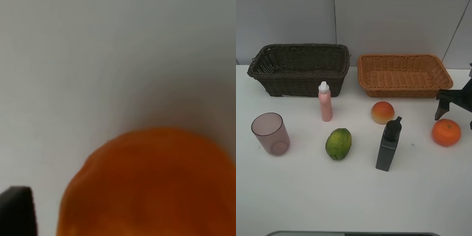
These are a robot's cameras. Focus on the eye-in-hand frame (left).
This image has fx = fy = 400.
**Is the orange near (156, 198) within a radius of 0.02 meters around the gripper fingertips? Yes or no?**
Yes.

